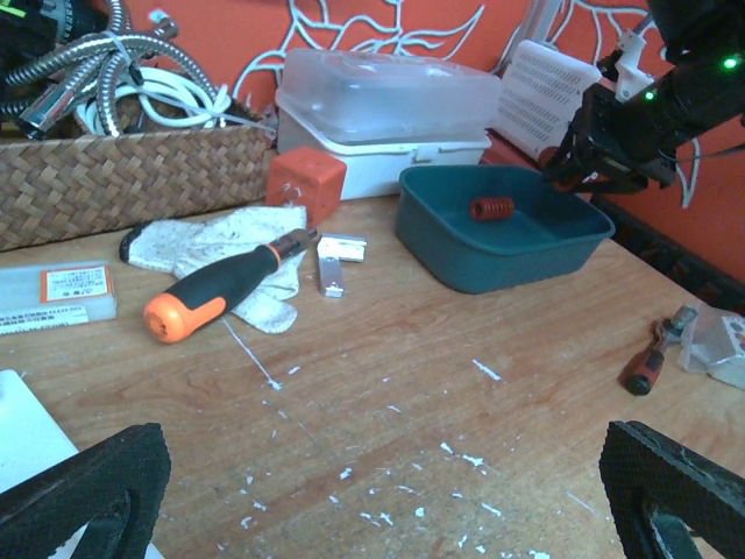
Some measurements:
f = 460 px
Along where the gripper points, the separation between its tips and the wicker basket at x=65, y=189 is twenty-six centimetres.
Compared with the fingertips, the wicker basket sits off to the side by twenty-four centimetres to the left.
